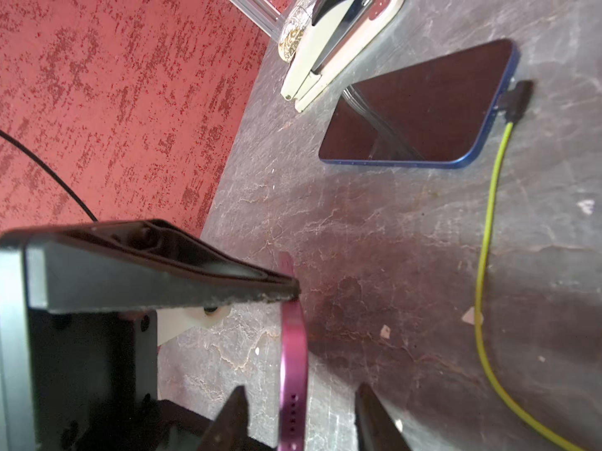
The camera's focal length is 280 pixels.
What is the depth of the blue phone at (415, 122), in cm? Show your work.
Physical span: about 16.0 cm
Edge pixels: (318, 152), (533, 86)
Span in pixels = sqrt((533 - 318)^2 + (152 - 86)^2) = 225 px
Depth = focal length * physical span / span in pixels = 280 * 16.0 / 225 = 19.9 cm
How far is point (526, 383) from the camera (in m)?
0.110
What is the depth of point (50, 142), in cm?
46.3
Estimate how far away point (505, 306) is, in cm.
12.3
